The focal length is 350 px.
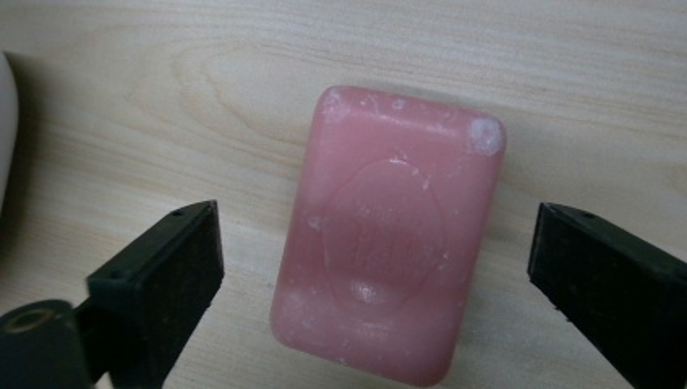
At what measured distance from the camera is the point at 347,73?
0.394ft

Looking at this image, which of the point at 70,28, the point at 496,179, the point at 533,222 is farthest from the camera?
the point at 70,28

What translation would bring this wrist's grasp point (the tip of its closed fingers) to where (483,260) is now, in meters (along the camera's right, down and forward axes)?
(0.037, 0.015, 0.003)

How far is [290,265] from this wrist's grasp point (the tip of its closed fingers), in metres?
0.031

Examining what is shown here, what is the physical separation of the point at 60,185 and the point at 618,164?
199mm

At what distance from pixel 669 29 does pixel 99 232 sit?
8.08 inches

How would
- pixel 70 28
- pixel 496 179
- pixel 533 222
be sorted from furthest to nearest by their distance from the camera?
pixel 70 28, pixel 533 222, pixel 496 179

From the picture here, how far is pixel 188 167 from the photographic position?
130mm

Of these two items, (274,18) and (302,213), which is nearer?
(302,213)

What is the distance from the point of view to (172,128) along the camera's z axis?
13.0 cm

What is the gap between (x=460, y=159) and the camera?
3.44 inches

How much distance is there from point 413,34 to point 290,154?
0.189ft

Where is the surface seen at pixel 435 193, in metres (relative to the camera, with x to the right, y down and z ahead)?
(0.023, 0.000, 0.089)

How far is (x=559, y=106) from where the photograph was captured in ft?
0.362

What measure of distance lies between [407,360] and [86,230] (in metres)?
0.129

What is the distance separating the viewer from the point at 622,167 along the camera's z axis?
10.8 centimetres

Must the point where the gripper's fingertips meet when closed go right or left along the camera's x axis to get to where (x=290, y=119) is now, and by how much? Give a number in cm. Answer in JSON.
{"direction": "left", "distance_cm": 2.7}

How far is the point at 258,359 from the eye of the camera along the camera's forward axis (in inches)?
5.02

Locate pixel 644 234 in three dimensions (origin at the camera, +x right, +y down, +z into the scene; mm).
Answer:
(93, 12, 108)

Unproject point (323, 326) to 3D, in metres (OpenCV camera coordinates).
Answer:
(-0.005, 0.036, 0.094)

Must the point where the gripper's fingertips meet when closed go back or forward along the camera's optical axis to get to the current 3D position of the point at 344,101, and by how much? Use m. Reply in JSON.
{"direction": "back", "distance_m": 0.020}

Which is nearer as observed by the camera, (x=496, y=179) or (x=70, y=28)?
(x=496, y=179)

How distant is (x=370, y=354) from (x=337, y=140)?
5.7 centimetres

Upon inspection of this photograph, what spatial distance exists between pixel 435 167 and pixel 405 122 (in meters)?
0.014

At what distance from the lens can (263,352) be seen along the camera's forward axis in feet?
0.417

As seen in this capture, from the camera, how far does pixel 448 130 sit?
0.088 m
